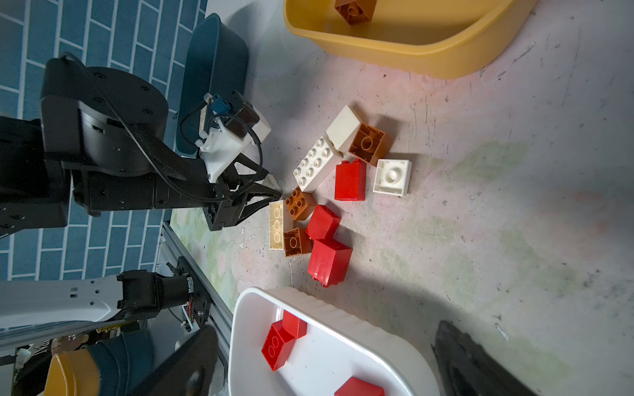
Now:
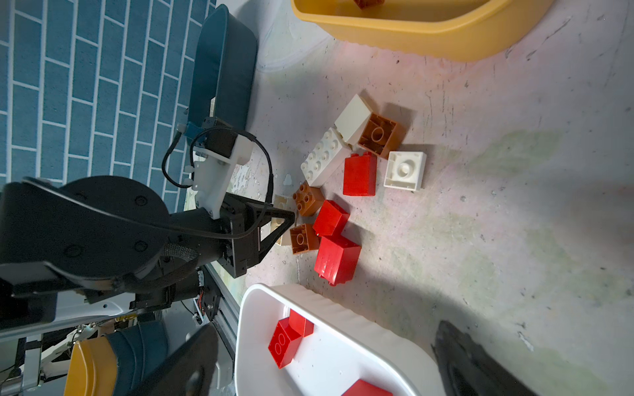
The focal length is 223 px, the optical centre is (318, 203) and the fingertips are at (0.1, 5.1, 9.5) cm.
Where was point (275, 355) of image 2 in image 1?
[269, 358]
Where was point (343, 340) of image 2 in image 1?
[337, 337]
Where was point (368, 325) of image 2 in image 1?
[360, 324]
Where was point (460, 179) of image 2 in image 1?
[442, 185]
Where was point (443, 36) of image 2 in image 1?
[425, 57]
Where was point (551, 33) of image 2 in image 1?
[518, 57]
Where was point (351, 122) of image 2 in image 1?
[342, 131]
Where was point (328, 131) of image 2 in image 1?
[320, 139]
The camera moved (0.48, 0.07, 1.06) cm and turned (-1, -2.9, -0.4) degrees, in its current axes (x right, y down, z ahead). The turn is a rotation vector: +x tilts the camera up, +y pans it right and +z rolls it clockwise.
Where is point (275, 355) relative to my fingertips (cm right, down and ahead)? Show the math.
In image 1: (269, 358)
Lens distortion: small
With the camera's turn undone = (269, 358) rotated by (1, 2.9, 0.4) degrees = (280, 351)
Parallax in x = 280 - 275 = 5 px, too small to triangulate
Depth ≈ 29.8 cm
Right of the camera ≈ -5.8 cm
Down from the camera ≈ 18.9 cm
Offset = (right, down, depth) - fingertips = (-5.8, 18.9, 29.8) - (0.1, 5.1, 9.5) = (-5.9, 13.8, 20.3) cm
Is that point where the fingertips would close? no
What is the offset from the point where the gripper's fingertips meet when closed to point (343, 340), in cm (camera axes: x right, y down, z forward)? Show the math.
In image 1: (337, 337)
Lens distortion: small
With the camera's turn undone = (337, 337) rotated by (1, 2.9, 0.4) degrees = (347, 333)
Parallax in y = 333 - 340 = -7 px, too small to triangulate
Depth ≈ 17.6 cm
Right of the camera ≈ 2.0 cm
Down from the camera ≈ 10.0 cm
Offset = (right, down, depth) - fingertips = (2.0, 10.0, 17.6) - (0.1, 5.1, 9.5) = (1.9, 4.9, 8.1) cm
Is that point where the fingertips would close? no
